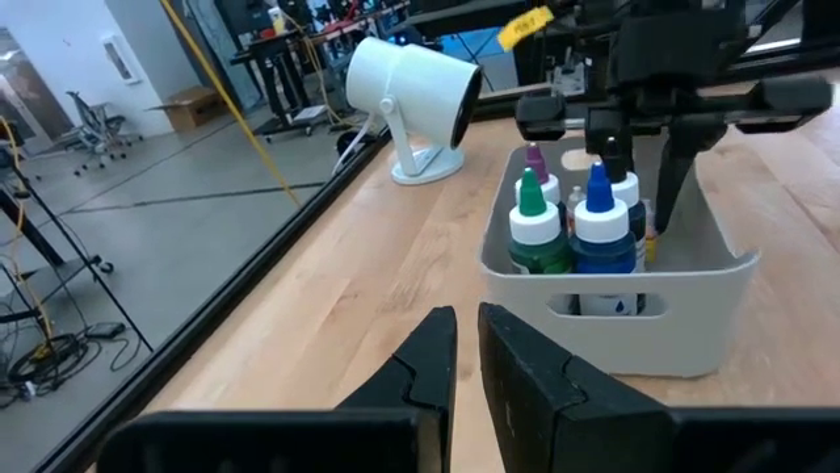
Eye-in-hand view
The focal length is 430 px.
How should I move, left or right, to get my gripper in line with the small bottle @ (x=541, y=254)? Right
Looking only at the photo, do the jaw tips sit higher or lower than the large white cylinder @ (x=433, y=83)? Lower
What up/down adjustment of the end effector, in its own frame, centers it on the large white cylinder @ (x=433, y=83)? Up by 5.9 centimeters
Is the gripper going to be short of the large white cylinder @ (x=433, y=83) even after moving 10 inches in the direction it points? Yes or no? Yes
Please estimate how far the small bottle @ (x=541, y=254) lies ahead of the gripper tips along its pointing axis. 12.9 centimeters
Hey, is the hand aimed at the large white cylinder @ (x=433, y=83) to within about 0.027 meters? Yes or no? No
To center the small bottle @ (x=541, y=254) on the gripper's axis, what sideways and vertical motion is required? Right by 5.7 centimeters, down by 3.5 centimeters
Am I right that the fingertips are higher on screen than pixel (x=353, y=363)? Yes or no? Yes
